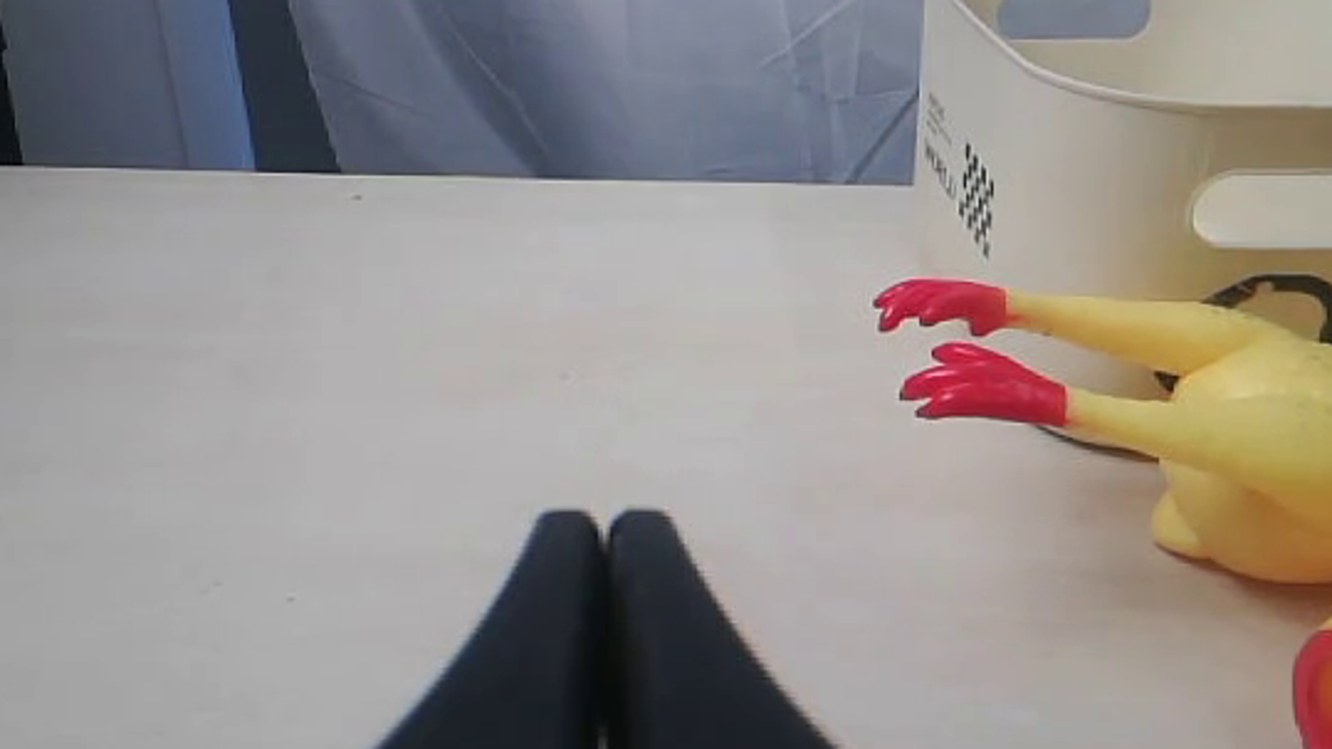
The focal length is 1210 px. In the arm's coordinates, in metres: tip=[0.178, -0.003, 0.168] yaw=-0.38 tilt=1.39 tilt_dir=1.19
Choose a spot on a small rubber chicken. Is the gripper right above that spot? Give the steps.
Small rubber chicken: at (1266, 438)
Going straight down, the gripper lands: below the picture
Gap right in the picture ≈ 0.194 m
Gap up in the picture ≈ 0.192 m
Picture right, in the arm's axes = (cos(yaw), sin(yaw)) = (cos(-0.38), sin(-0.38)) = (0.929, -0.371)
Picture up, in the arm's axes = (-sin(yaw), cos(yaw)) = (0.371, 0.929)
Move = gap right × picture right + gap up × picture up = 0.194 × (0.929, -0.371) + 0.192 × (0.371, 0.929) = (0.251, 0.106) m
Goal = tip + move = (0.178, -0.003) + (0.251, 0.106) = (0.429, 0.103) m
Distance to move = √(0.251² + 0.106²) = 0.272 m
Lined up (within 0.02 m)? 0.272 ≥ 0.02, so no
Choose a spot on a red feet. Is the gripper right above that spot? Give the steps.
Red feet: at (935, 302)
Going straight down, the gripper lands: below the picture
Gap right in the picture ≈ 0.110 m
Gap up in the picture ≈ 0.243 m
Picture right, in the arm's axes = (cos(yaw), sin(yaw)) = (cos(-0.38), sin(-0.38)) = (0.929, -0.371)
Picture up, in the arm's axes = (-sin(yaw), cos(yaw)) = (0.371, 0.929)
Move = gap right × picture right + gap up × picture up = 0.110 × (0.929, -0.371) + 0.243 × (0.371, 0.929) = (0.192, 0.185) m
Goal = tip + move = (0.178, -0.003) + (0.192, 0.185) = (0.370, 0.182) m
Distance to move = √(0.192² + 0.185²) = 0.267 m
Lined up (within 0.02 m)? 0.267 ≥ 0.02, so no
